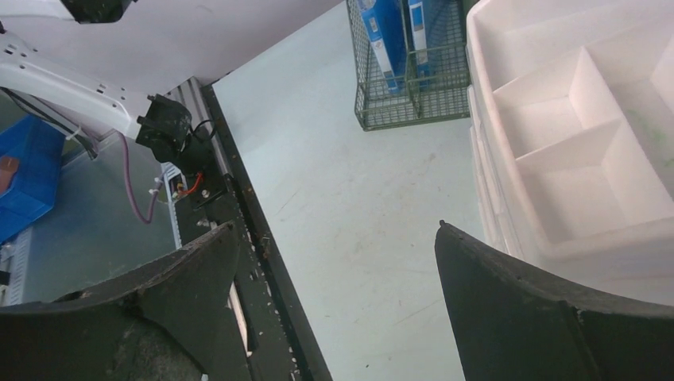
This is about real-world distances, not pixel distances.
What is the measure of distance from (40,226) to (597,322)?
0.98 m

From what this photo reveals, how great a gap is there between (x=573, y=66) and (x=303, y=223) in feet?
1.27

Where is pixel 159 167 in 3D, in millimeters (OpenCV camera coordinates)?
(-377, -49, 712)

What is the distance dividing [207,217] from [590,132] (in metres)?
0.55

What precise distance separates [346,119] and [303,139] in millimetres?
84

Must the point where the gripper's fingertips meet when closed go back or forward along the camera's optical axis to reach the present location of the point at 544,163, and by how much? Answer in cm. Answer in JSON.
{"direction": "forward", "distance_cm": 6.4}

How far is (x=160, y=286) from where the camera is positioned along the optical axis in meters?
0.08

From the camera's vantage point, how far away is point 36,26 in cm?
65.3

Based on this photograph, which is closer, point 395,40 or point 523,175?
point 523,175

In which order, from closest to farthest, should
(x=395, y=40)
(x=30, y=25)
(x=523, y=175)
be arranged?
(x=523, y=175)
(x=395, y=40)
(x=30, y=25)

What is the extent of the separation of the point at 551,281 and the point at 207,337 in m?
0.10

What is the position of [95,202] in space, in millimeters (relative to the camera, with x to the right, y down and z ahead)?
(-521, 24, 725)

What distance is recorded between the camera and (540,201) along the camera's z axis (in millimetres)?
206

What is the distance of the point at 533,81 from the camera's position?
23.9 centimetres

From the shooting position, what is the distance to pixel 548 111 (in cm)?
24.3

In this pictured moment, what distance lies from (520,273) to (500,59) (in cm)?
24.5

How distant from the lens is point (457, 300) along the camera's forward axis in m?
0.12

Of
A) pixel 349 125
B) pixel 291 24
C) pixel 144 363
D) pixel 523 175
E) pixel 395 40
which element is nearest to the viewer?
pixel 144 363

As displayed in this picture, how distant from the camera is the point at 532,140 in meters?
0.23

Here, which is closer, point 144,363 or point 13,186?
point 144,363

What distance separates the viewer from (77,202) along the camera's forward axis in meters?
0.75

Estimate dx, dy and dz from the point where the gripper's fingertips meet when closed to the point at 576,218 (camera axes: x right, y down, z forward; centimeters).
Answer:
(13.6, -0.1, 4.4)

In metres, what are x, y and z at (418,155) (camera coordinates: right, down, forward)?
(0.118, -0.052, 0.515)

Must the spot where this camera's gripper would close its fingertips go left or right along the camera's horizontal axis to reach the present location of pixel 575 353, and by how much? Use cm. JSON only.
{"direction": "right", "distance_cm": 4.4}

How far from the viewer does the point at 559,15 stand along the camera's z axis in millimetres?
284

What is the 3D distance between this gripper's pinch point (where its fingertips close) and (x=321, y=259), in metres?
0.34

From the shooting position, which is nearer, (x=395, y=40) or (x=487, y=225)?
(x=487, y=225)
